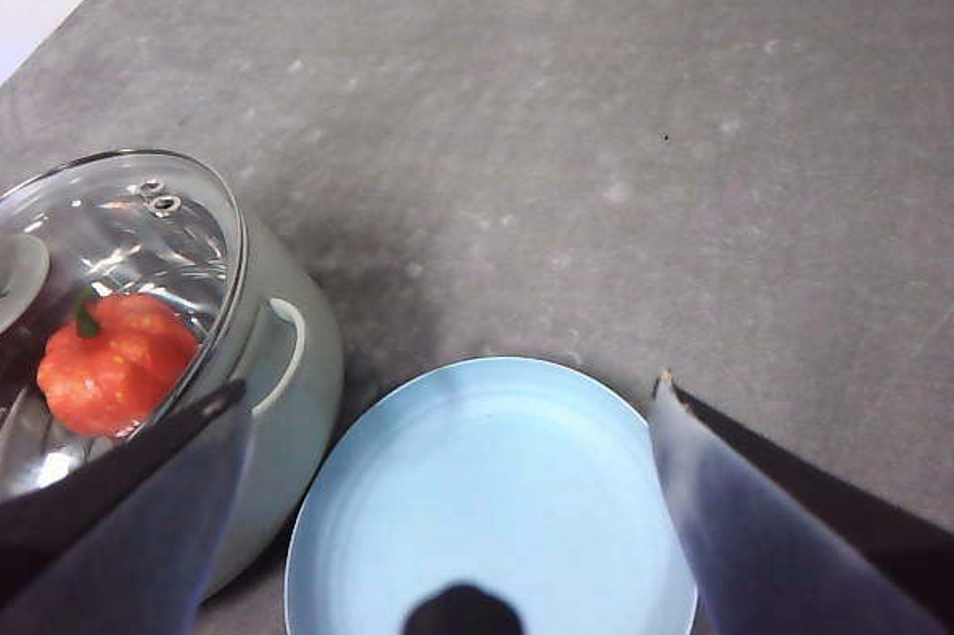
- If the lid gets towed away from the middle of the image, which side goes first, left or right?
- left
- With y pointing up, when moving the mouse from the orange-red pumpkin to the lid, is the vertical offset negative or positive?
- positive
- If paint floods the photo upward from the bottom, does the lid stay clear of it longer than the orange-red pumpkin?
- yes
